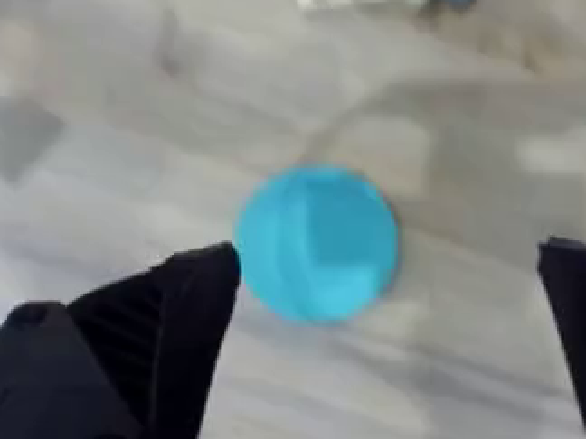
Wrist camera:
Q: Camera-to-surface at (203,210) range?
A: 48.2 cm
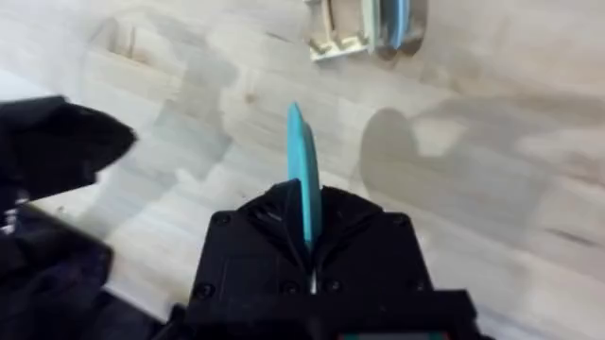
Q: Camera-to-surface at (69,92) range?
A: 53.5 cm
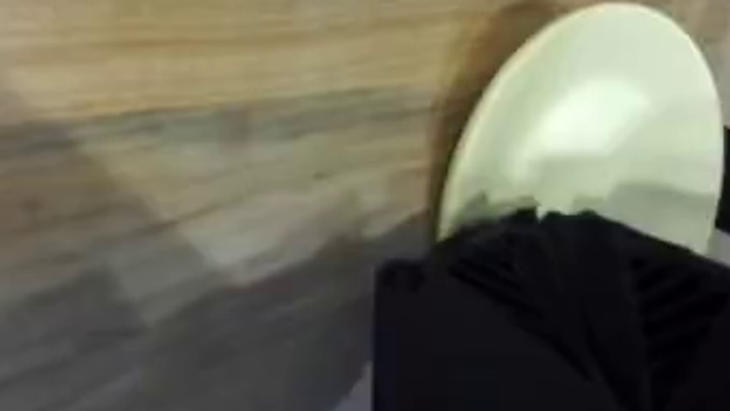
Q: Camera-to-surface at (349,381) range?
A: 17.4 cm
